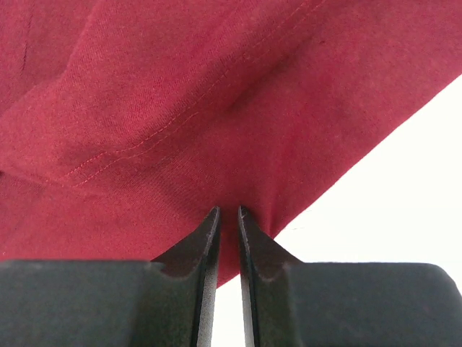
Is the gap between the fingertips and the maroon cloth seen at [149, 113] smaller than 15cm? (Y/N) Y
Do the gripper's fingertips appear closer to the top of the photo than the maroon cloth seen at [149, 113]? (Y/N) N
